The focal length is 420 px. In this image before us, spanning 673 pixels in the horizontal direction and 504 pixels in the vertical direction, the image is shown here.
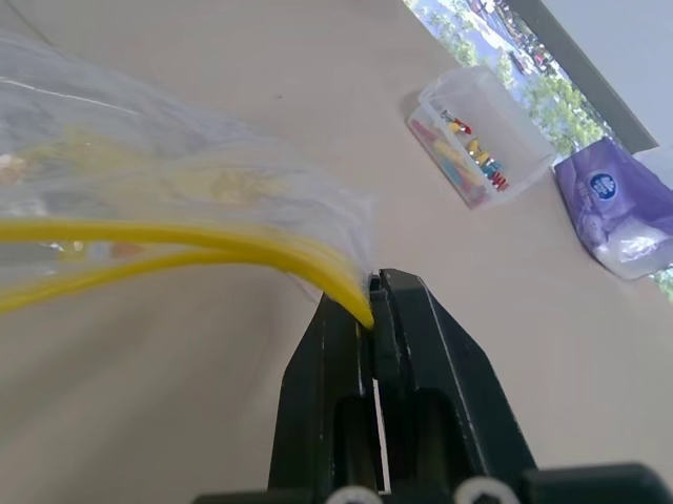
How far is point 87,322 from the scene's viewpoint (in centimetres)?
10.5

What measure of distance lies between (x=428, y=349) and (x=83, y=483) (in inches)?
3.31

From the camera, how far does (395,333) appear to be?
71 mm

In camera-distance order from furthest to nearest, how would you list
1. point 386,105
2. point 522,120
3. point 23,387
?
point 522,120 > point 386,105 > point 23,387

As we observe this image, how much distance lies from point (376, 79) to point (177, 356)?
0.713ft

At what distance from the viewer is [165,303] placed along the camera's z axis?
0.115m

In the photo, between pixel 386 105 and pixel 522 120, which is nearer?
pixel 386 105

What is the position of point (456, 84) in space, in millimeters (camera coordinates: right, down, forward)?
(93, -125, 309)

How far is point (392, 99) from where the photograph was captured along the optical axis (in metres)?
0.266

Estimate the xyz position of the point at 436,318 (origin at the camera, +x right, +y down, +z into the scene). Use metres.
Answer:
(0.018, 0.012, 0.072)

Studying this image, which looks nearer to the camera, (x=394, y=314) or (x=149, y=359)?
(x=394, y=314)

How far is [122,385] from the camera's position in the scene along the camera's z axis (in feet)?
0.343

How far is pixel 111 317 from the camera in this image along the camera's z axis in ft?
0.357

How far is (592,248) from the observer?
35.0 cm

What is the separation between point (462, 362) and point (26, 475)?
94mm

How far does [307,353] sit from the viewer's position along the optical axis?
0.231 ft

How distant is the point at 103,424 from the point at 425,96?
25.4 centimetres

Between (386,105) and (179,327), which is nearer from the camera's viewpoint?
(179,327)

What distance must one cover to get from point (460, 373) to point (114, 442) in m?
0.084

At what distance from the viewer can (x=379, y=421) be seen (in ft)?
0.211

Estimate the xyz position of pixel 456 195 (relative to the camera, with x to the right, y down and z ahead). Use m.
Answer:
(0.078, -0.035, 0.261)

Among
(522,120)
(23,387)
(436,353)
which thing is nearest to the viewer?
(436,353)
